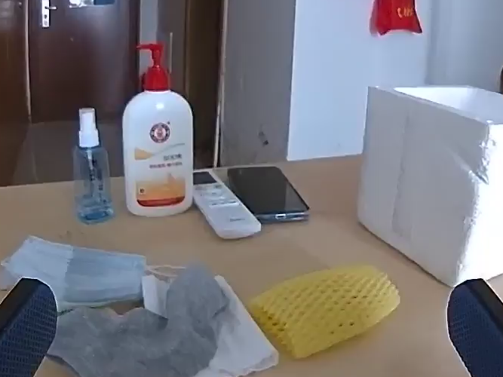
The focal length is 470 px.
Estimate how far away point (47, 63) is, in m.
3.822
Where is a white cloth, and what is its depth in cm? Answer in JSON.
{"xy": [246, 351], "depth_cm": 30.7}
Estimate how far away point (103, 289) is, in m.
0.334
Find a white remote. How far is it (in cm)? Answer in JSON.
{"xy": [229, 219], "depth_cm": 49.7}
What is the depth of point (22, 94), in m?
3.304
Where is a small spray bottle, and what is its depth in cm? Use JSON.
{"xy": [90, 163], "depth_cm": 49.5}
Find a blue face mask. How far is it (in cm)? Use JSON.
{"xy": [82, 276], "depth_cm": 32.5}
